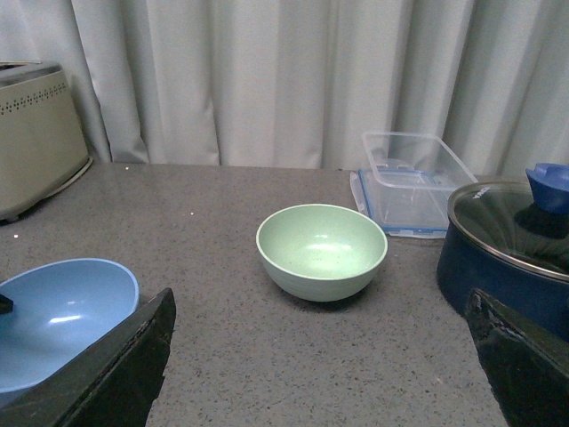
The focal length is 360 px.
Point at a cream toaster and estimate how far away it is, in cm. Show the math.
Location: (44, 153)
Opposite edges: (45, 62), (45, 197)
Span in the image = 197 - 62 = 135 px
Real span ≈ 21.2 cm
Depth = focal length * real span / span in the image = 360 * 21.2 / 135 = 56.5 cm
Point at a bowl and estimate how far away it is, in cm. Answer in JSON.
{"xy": [323, 251], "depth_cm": 42.5}
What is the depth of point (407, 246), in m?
0.455
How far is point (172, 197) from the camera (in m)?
0.571
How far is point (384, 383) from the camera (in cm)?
28.8
